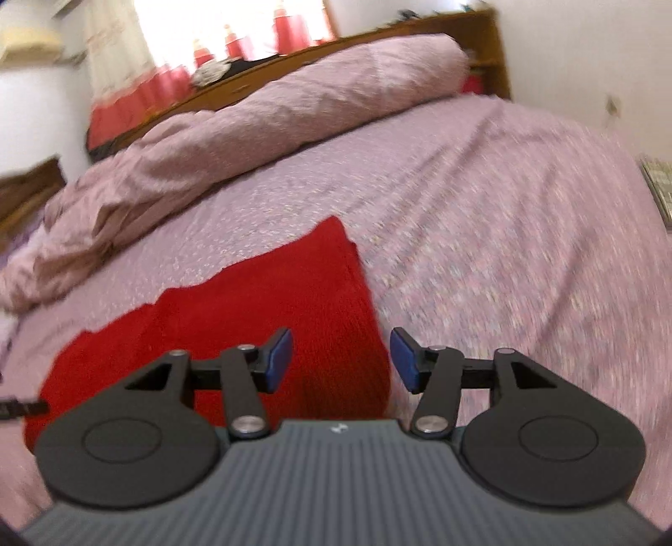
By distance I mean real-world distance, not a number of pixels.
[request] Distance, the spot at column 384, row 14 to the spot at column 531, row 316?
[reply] Around 2.89 m.
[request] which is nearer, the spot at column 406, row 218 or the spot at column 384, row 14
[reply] The spot at column 406, row 218.
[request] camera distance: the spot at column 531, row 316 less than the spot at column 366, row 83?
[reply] Yes.
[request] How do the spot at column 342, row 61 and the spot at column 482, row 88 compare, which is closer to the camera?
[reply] The spot at column 342, row 61.
